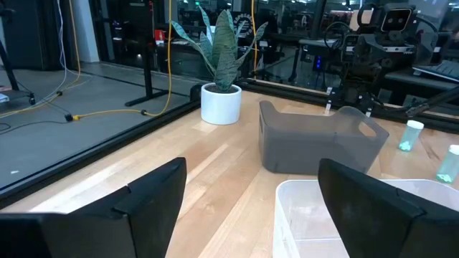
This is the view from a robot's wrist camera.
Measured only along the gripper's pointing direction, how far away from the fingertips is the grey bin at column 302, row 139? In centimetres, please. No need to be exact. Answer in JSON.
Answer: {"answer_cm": 23}
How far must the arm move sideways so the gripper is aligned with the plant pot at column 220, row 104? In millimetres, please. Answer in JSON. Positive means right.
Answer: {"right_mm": -37}
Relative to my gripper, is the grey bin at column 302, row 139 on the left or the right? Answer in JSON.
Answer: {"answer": "right"}
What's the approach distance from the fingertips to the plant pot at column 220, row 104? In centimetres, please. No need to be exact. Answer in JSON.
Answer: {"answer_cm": 43}
